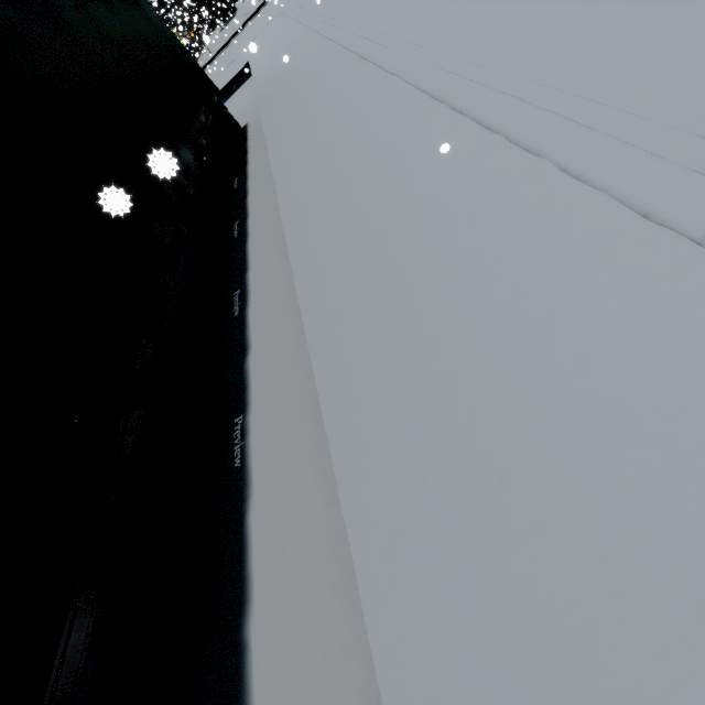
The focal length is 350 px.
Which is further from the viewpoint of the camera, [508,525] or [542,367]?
[542,367]

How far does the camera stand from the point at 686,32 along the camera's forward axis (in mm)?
3006

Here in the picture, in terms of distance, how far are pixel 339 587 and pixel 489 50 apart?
6468mm

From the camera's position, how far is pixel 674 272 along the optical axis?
1.89 m

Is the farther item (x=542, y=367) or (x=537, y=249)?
(x=537, y=249)

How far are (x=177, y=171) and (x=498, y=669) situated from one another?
717 centimetres

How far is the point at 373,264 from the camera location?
3.40 meters

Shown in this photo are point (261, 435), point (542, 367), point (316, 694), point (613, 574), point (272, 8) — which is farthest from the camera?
point (272, 8)

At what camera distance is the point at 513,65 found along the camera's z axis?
13.9 feet

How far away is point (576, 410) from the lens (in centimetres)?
182

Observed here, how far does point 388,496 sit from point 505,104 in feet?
12.3

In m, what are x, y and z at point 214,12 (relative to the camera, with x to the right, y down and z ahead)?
(-17.08, -42.00, 43.56)

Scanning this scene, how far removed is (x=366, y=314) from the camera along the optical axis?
10.2ft

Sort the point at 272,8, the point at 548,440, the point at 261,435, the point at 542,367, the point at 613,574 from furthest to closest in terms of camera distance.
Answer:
1. the point at 272,8
2. the point at 261,435
3. the point at 542,367
4. the point at 548,440
5. the point at 613,574

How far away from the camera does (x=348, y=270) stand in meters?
3.56

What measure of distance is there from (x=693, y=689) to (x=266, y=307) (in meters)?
4.90

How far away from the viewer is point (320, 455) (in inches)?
127

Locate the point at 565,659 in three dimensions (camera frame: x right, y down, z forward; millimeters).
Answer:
(860, 1238, 1423)

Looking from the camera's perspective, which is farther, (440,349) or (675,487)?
(440,349)

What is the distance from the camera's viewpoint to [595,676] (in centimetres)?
135

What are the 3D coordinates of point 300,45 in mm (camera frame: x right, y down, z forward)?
(-1627, -9539, 10961)

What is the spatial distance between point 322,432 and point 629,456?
2.34 meters

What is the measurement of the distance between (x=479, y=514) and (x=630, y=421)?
860 millimetres
